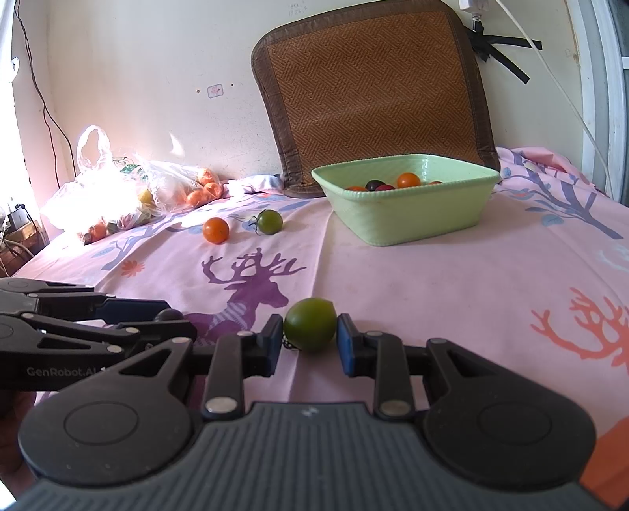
- checking depth order, the green fruit near (310, 323) or the green basket near (409, 219) nearer the camera?
= green fruit
- How far is the point at (209, 215) from me, looking through this camera, in inches? Just the number.
= 17
- Tell me if the point at (383, 131) is farther away than the point at (366, 476).
= Yes.
- Compute the depth of the point at (359, 305) in camera coordinates. In inches, please. Just the number.
= 7
- Is the point at (177, 318) further back in the scene than the point at (106, 81)?
= No.
- Can you tell how far the point at (497, 308) is from the camera, in inches? Just the number.
= 6
